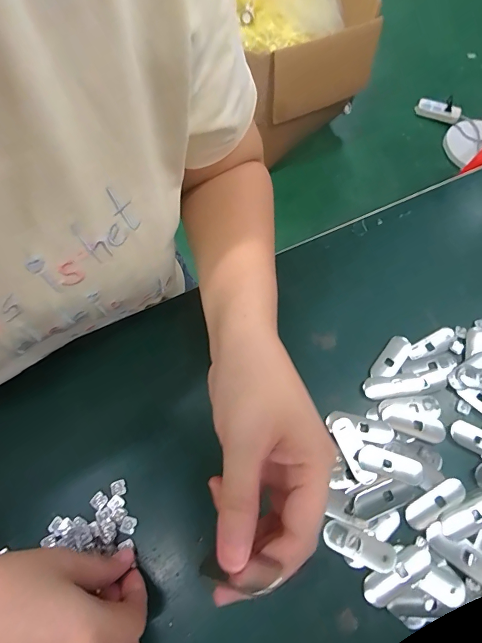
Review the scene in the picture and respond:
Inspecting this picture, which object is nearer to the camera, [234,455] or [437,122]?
[234,455]

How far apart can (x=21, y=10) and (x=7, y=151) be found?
5.4 centimetres

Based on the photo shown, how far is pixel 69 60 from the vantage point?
0.554 ft

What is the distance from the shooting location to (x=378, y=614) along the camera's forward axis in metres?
0.252

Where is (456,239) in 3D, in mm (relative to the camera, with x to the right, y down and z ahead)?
(226, -86, 399)

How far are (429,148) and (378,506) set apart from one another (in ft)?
4.812

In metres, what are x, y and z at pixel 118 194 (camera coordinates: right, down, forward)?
(-0.070, -0.073, 0.217)

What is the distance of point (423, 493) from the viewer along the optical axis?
0.935 ft

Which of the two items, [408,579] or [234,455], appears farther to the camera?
[408,579]

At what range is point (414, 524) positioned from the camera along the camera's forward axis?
10.85 inches

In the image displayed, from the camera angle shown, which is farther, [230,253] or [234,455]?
[230,253]

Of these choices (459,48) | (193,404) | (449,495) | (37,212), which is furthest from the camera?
(459,48)

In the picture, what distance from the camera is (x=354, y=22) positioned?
1.194 metres

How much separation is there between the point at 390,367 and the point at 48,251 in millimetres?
274

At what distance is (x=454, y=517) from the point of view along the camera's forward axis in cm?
27.4

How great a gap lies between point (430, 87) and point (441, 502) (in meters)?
1.863

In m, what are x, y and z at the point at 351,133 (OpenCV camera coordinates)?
(0.424, -0.722, 1.460)

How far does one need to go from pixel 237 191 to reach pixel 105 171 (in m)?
0.122

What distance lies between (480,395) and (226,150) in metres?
0.284

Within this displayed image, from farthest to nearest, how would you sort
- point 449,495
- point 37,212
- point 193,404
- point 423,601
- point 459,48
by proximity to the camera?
point 459,48 > point 193,404 > point 449,495 > point 423,601 > point 37,212

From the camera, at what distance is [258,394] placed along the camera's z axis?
0.185 metres

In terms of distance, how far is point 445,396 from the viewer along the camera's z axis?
0.318m

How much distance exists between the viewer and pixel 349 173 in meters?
1.423
